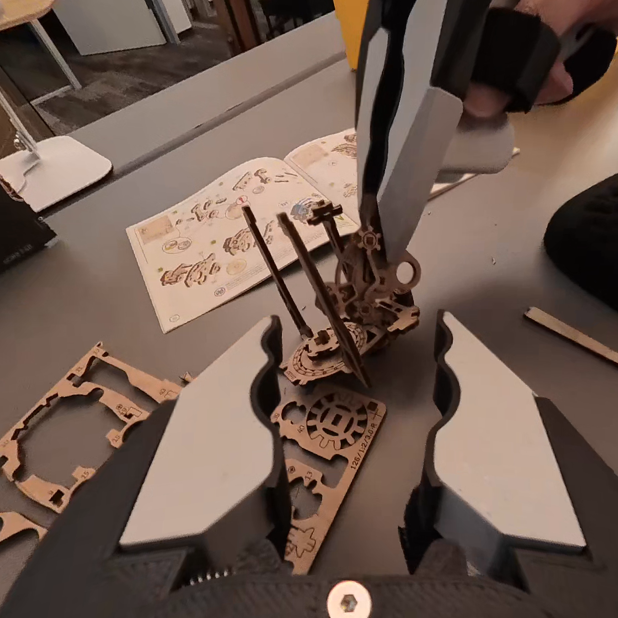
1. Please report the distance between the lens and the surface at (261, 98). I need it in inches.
19.2 in
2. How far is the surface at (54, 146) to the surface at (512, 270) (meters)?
0.523 m
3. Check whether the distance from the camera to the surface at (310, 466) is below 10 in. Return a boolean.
true
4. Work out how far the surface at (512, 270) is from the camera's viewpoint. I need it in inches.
8.5 in
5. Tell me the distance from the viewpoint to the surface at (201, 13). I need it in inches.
167.7 in
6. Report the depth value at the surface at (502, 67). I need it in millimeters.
136 mm
